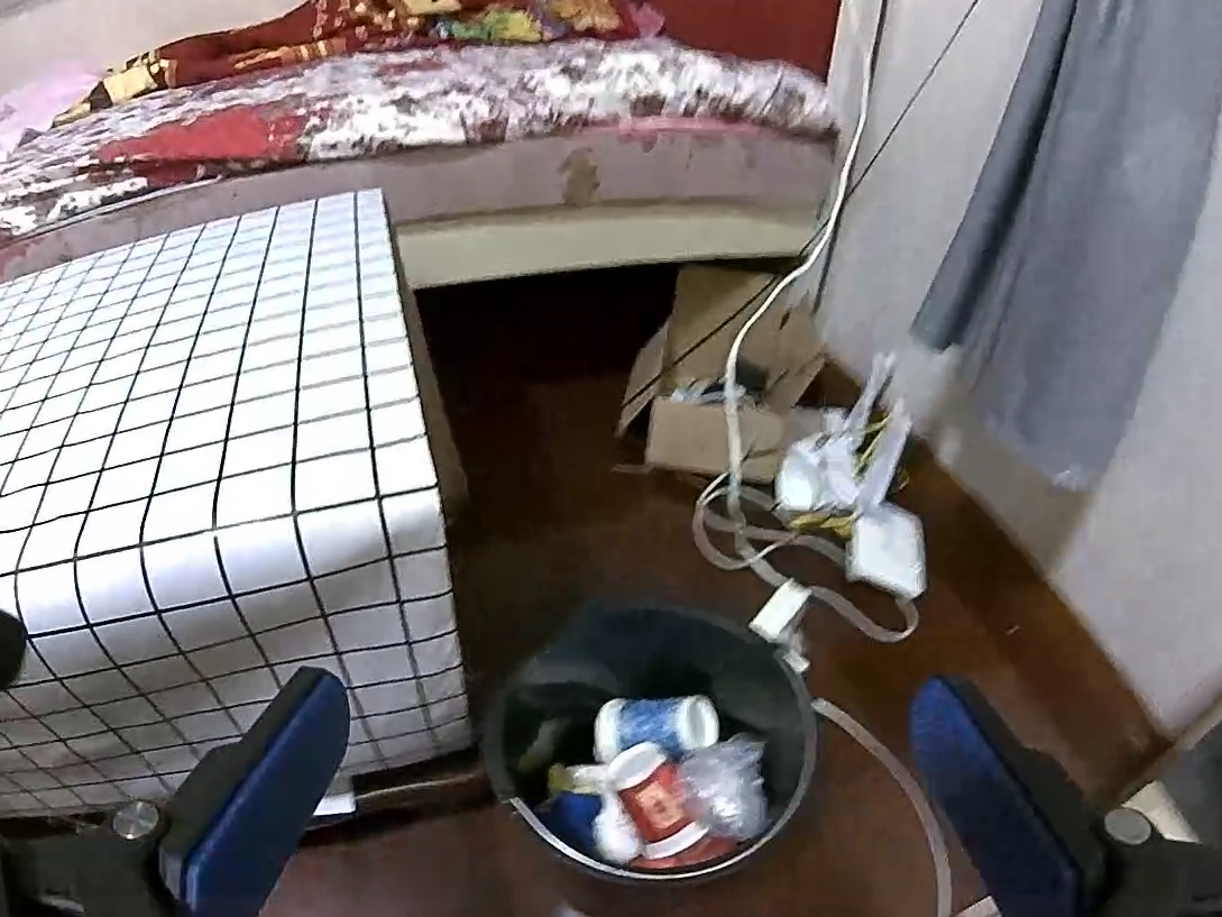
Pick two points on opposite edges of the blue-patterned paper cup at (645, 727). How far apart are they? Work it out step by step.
Physical size ≈ 11.1 cm
Edges: (594, 732), (719, 721)
Apparent size = √((719 − 594)² + (732 − 721)²) = 125 px
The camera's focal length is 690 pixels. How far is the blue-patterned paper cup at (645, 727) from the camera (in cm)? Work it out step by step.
Distance from the camera = focal length × physical size ÷ apparent size = 690 × 11.1 ÷ 125 = 61.3 cm
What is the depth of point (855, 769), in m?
0.694
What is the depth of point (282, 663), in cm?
37.6
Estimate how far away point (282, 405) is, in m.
0.393
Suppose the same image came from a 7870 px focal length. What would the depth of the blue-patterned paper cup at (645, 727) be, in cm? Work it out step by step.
Distance from the camera = focal length × physical size ÷ apparent size = 7870 × 11.1 ÷ 125 = 698.9 cm
